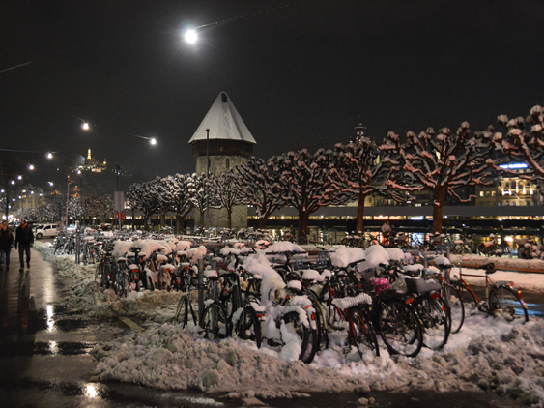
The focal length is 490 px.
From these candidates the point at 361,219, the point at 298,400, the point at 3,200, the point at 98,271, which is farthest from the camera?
the point at 3,200

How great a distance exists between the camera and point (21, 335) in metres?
7.93

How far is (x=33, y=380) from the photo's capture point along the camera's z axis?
18.5 feet

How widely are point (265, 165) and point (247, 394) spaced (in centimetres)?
3725

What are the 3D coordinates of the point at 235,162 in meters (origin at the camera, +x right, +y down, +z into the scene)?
(-5.40, -6.03, 71.26)

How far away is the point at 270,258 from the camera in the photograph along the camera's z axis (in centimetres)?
918

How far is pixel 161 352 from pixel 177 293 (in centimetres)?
537

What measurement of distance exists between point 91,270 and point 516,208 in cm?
3047

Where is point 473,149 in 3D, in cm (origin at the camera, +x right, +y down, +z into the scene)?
(1059, -287, 2583)

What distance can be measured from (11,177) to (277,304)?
68.3 metres

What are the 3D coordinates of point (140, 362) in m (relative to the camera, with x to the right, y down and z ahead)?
(-1.60, 1.92, 5.89)

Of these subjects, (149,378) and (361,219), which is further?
(361,219)

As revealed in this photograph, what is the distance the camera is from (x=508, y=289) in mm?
7914

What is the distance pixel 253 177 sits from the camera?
4260 centimetres

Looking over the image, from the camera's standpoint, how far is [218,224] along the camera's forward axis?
227ft

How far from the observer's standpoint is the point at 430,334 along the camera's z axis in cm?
697

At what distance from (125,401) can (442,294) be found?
578 cm

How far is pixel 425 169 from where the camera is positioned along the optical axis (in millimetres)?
28696

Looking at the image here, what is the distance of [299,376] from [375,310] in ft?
5.46

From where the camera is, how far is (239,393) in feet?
16.8

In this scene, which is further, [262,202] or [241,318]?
[262,202]

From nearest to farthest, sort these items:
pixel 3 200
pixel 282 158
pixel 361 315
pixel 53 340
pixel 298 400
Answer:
pixel 298 400 < pixel 361 315 < pixel 53 340 < pixel 282 158 < pixel 3 200

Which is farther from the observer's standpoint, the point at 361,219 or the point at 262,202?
the point at 262,202
